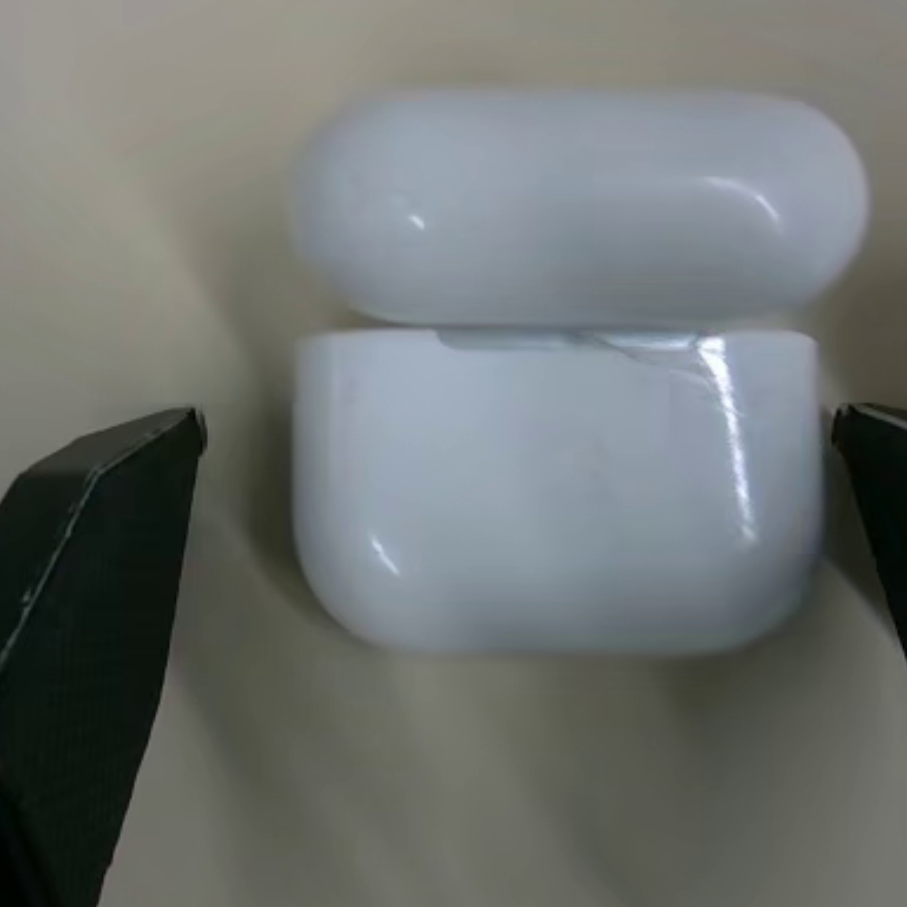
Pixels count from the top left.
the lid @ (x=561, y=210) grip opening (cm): 2
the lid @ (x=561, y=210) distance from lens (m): 0.08
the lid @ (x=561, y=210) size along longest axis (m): 0.05
